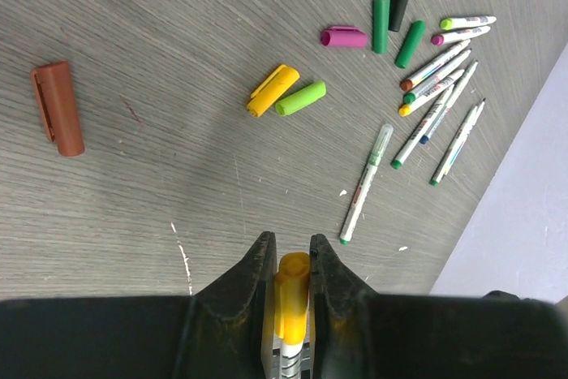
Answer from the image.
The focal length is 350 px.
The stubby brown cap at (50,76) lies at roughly 15 centimeters from the camera.
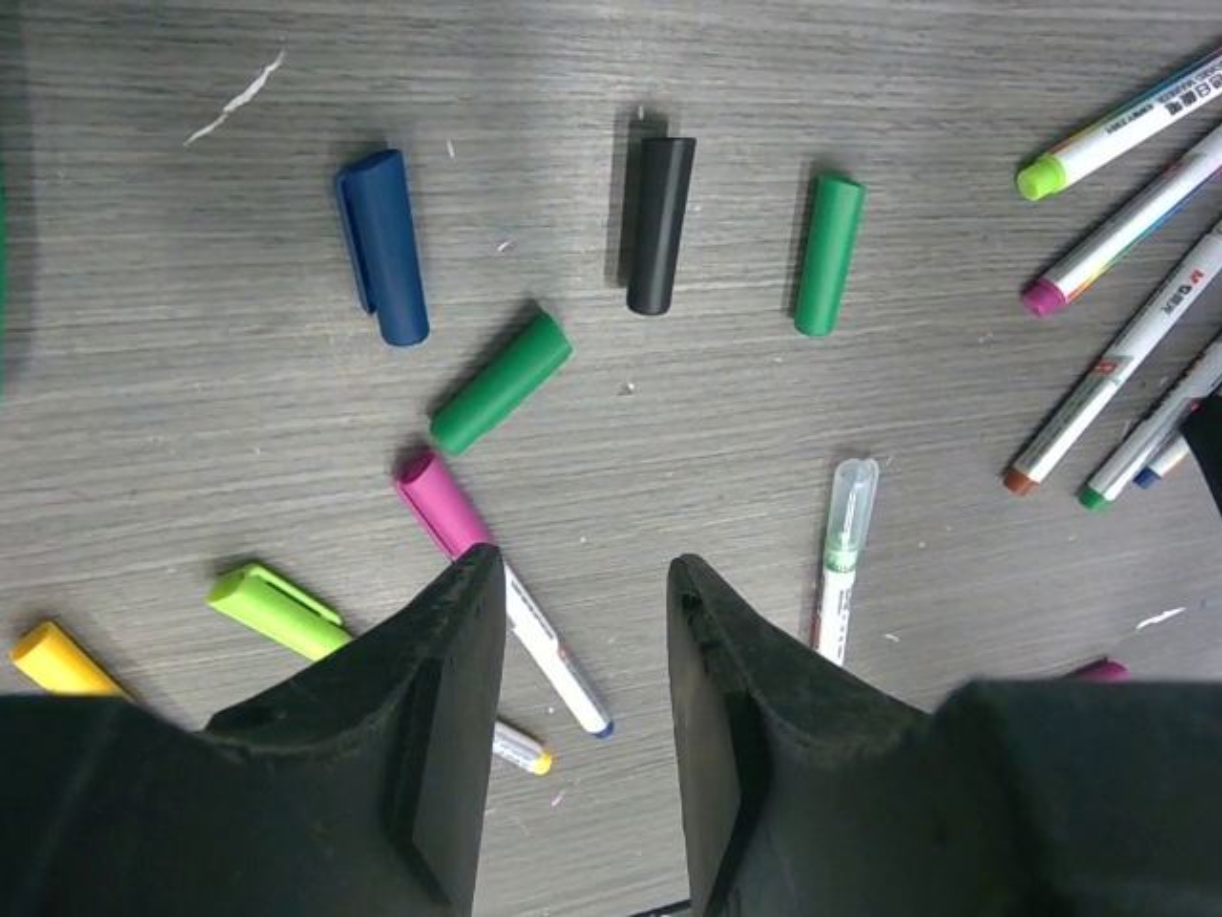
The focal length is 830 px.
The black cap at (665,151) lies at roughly 18 centimeters from the camera.
